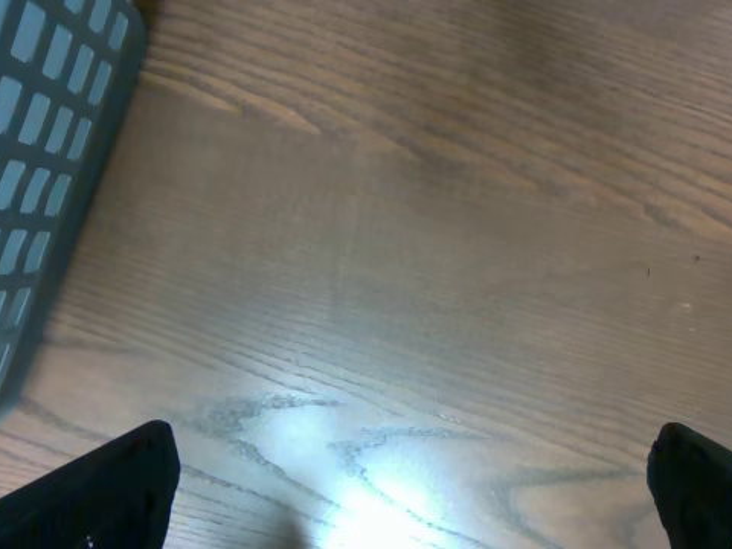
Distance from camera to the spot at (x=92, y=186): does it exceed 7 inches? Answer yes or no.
Yes.
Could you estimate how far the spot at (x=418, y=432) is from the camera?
14.1 inches.
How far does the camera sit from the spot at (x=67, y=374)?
14.8 inches.
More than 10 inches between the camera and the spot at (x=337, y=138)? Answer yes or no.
Yes.
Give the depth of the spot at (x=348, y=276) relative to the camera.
14.3 inches.
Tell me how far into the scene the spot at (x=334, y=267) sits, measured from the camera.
14.3 inches.
